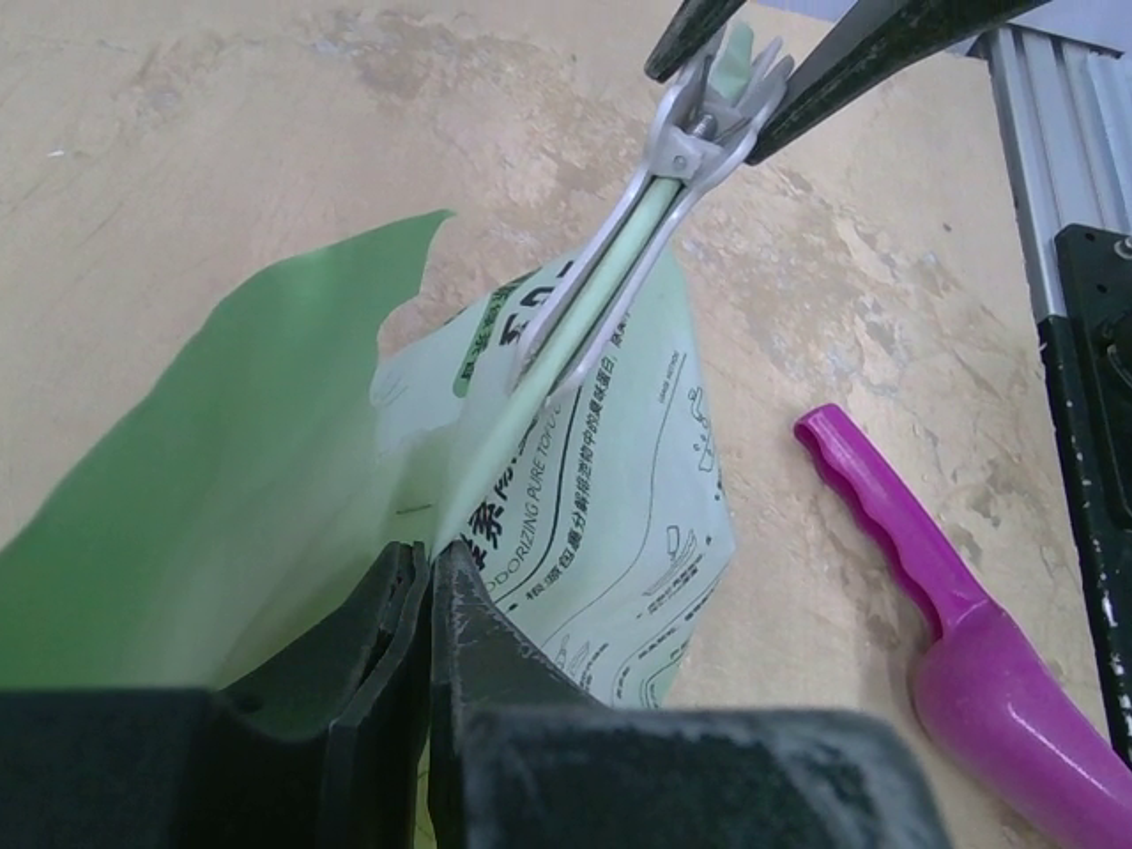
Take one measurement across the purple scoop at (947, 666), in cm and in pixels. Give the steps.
Real size: about 4.8 cm
Opposite edges: (913, 694), (1010, 617)
Apparent size = sqrt((1010 - 913)^2 + (694 - 617)^2) = 124 px
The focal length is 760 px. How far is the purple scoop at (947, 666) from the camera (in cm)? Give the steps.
Depth = focal length * real size / apparent size = 760 * 4.8 / 124 = 29.4 cm
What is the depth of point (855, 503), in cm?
35.4
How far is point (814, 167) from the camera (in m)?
0.474
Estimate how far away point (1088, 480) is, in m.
0.388
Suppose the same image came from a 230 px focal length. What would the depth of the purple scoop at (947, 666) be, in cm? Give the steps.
Depth = focal length * real size / apparent size = 230 * 4.8 / 124 = 8.9 cm
